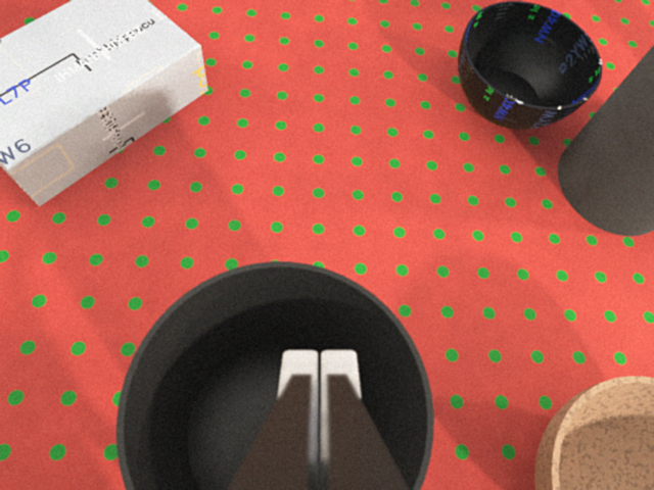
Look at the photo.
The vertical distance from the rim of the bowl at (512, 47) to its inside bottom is 4cm.
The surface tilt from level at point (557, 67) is 61°.
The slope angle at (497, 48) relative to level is 56°.
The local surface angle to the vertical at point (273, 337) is 4°.
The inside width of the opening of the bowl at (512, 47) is 8cm.
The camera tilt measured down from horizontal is 65°.
